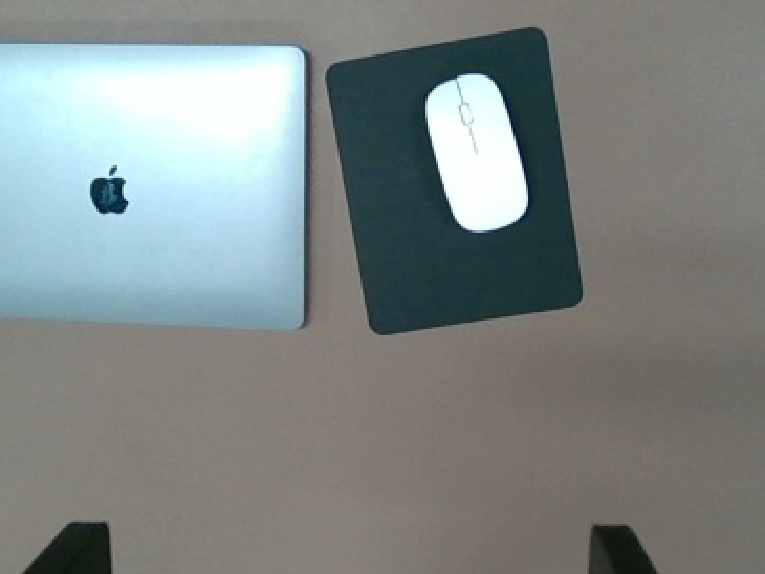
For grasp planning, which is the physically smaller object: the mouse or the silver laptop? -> mouse
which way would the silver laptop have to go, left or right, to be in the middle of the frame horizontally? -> right
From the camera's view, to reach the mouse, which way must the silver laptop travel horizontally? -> right
